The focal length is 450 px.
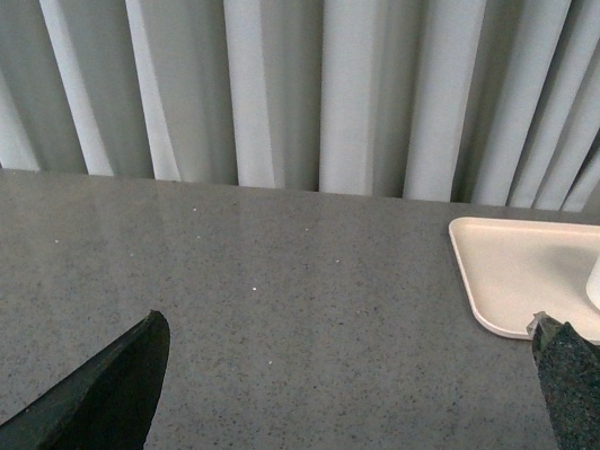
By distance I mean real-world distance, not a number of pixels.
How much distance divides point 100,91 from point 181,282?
0.348m

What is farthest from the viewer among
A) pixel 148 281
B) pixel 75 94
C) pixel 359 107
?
pixel 75 94

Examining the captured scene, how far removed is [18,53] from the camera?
67.1 centimetres

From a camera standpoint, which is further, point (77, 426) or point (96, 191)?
point (96, 191)

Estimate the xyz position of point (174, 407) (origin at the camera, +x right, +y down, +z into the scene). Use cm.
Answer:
(-10.1, 14.7, 35.9)

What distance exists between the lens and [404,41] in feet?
1.949

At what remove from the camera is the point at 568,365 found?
84mm

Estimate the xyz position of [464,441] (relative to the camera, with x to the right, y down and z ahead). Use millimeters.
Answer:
(124, 164, 334)

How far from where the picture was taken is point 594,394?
0.078m

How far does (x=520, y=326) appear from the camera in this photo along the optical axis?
0.442 meters

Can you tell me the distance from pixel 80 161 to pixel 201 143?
22.8 centimetres

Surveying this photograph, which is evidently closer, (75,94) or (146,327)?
(146,327)

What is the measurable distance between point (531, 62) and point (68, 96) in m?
0.638

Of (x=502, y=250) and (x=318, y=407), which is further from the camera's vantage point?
(x=502, y=250)

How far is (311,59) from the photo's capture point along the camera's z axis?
2.041ft

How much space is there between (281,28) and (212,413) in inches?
18.40

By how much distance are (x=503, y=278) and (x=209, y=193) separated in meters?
0.430

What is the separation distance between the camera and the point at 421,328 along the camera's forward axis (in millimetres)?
439

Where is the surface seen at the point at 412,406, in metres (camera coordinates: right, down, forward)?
(0.091, 0.148, 0.361)

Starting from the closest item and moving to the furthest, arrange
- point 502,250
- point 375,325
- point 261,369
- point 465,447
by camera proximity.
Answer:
point 465,447
point 261,369
point 375,325
point 502,250

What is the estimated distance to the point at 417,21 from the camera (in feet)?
1.892

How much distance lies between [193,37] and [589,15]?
48.8 centimetres

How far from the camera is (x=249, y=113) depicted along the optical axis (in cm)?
64.2
